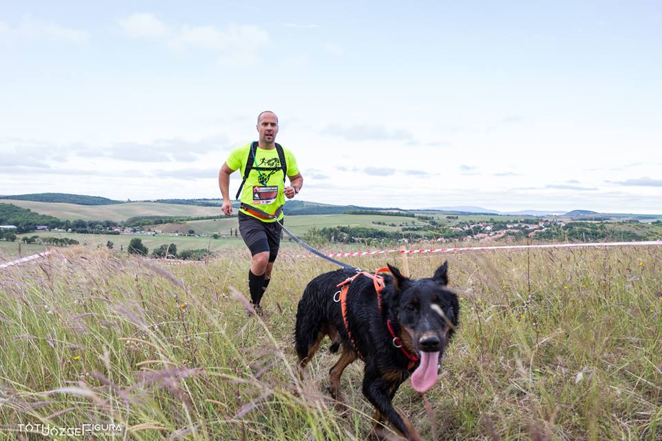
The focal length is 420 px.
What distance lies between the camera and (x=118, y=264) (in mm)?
5598

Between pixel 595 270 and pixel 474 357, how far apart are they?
2.93 m

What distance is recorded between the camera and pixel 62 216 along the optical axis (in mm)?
39844

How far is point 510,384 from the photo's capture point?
122 inches

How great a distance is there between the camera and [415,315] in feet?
8.51

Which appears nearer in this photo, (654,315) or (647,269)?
(654,315)

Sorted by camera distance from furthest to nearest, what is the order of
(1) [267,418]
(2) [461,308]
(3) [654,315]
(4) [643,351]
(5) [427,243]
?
(5) [427,243], (2) [461,308], (3) [654,315], (4) [643,351], (1) [267,418]

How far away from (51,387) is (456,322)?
2.82 metres

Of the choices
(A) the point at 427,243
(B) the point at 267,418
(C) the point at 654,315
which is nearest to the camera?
(B) the point at 267,418

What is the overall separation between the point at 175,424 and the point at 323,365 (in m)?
2.00

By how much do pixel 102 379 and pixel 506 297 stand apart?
14.4ft

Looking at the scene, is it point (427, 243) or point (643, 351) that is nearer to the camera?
point (643, 351)

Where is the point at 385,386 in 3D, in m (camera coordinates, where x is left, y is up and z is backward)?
(-0.36, -1.11, -2.81)

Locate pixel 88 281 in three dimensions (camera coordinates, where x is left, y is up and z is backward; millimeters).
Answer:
(2489, -623, -4316)

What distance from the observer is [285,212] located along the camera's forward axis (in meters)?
6.87

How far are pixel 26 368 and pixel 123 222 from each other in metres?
39.6

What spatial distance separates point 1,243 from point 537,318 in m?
9.73

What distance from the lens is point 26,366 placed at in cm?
308

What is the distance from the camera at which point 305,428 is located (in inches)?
95.3

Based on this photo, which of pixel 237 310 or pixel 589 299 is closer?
pixel 589 299

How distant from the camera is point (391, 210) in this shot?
38.9 m

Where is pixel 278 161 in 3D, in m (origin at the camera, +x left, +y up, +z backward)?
(0.70, 0.77, -5.56)

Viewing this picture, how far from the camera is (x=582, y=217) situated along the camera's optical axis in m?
13.5
